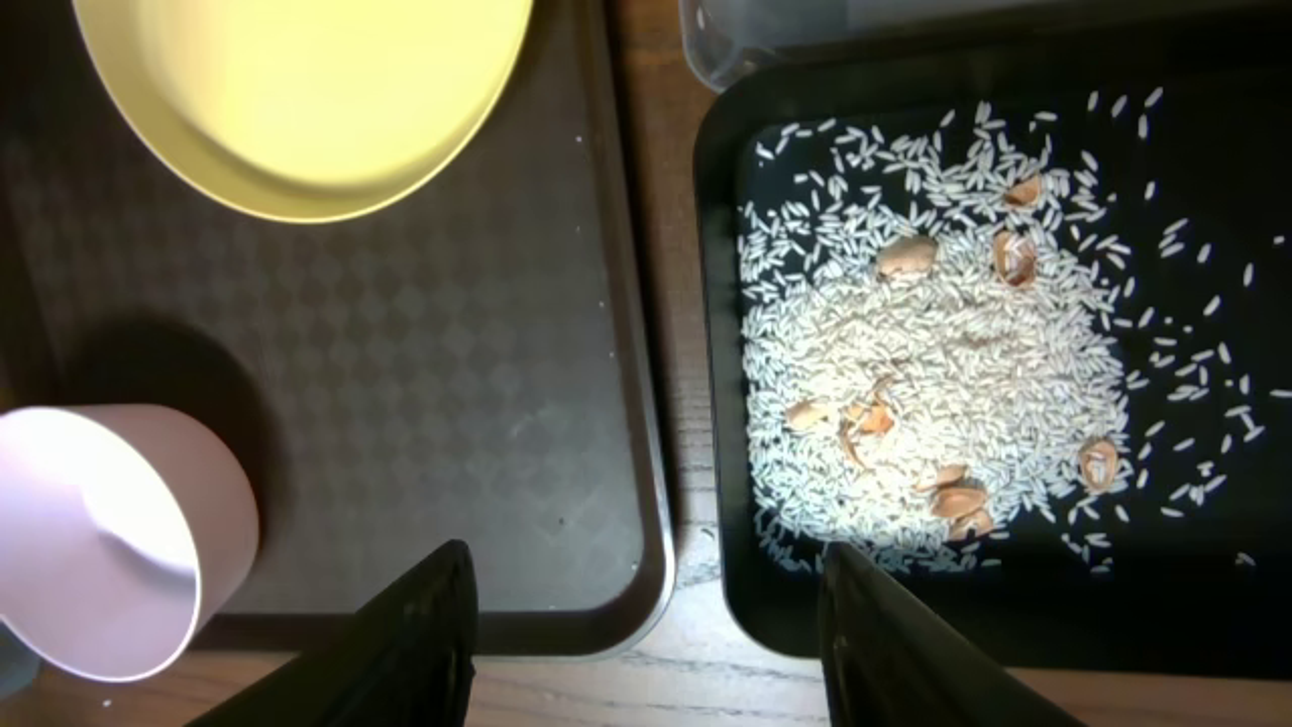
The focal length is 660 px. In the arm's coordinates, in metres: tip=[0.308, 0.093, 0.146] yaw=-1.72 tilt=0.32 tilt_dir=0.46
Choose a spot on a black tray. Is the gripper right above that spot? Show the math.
Black tray: pixel (1181, 616)
Spot straight below the gripper: (712, 409)
Offset right in the picture ≈ 0.161 m
Offset up in the picture ≈ -0.073 m
Picture right, in the arm's axes = (cos(yaw), sin(yaw)) = (cos(-1.72), sin(-1.72)) = (-0.149, -0.989)
Picture up, in the arm's axes = (-sin(yaw), cos(yaw)) = (0.989, -0.149)
Move = offset right · picture right + offset up · picture up = 0.161 · (-0.149, -0.989) + (-0.073) · (0.989, -0.149) = (-0.096, -0.148) m
Target = tip + move = (0.308, 0.093) + (-0.096, -0.148) = (0.212, -0.055) m
Distance to move = √((-0.096)² + (-0.148)²) = 0.176 m
Lined up (within 0.02 m)? 0.176 ≥ 0.02, so no
